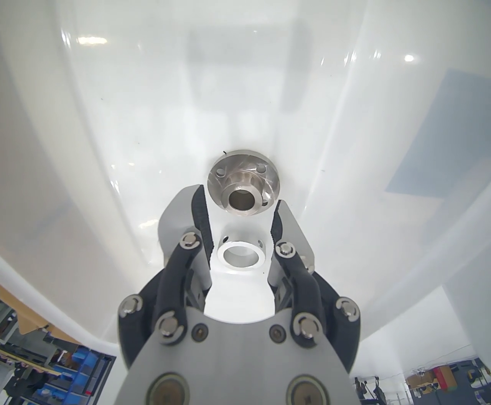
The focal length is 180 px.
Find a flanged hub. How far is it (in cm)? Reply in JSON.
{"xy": [243, 186], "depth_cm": 12.3}
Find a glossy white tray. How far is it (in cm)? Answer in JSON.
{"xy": [154, 115], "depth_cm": 12.3}
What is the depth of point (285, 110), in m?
0.114
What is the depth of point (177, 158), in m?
0.141
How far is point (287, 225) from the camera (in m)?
0.107
